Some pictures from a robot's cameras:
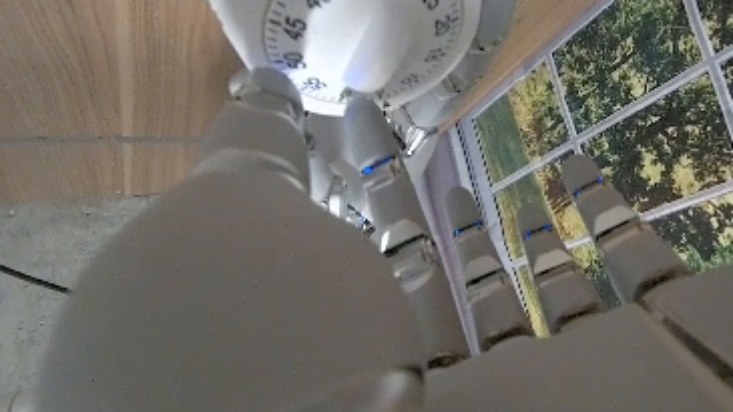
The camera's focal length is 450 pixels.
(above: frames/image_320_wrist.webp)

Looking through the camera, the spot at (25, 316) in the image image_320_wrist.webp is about 80.6cm away.
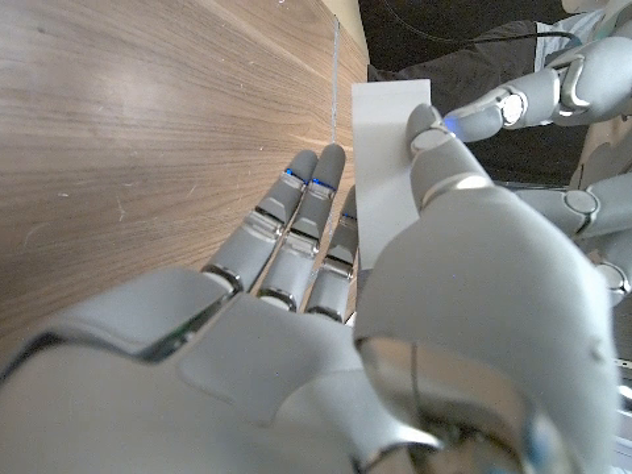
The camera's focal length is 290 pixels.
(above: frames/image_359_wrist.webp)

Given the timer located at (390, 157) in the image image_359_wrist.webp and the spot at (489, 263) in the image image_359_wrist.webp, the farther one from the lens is the timer located at (390, 157) in the image image_359_wrist.webp.
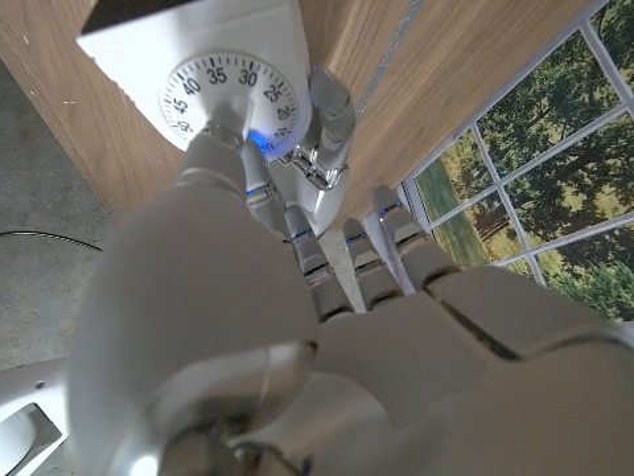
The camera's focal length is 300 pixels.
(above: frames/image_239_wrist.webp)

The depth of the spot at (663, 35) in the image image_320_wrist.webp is 49.9cm.
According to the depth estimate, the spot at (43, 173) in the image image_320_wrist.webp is 77.8cm from the camera.
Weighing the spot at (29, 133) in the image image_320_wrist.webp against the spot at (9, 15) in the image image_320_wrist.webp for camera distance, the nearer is the spot at (9, 15) in the image image_320_wrist.webp.
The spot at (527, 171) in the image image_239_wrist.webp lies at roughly 54.6cm from the camera.
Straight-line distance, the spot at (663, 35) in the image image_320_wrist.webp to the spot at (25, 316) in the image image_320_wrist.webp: 98.6cm.
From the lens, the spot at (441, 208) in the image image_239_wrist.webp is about 73.0cm away.
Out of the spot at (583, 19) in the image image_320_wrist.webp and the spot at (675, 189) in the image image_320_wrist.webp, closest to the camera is the spot at (675, 189) in the image image_320_wrist.webp.
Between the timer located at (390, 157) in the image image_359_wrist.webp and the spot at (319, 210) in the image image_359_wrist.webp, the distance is 3.7cm.
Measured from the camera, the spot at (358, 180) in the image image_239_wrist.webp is 78.4cm away.
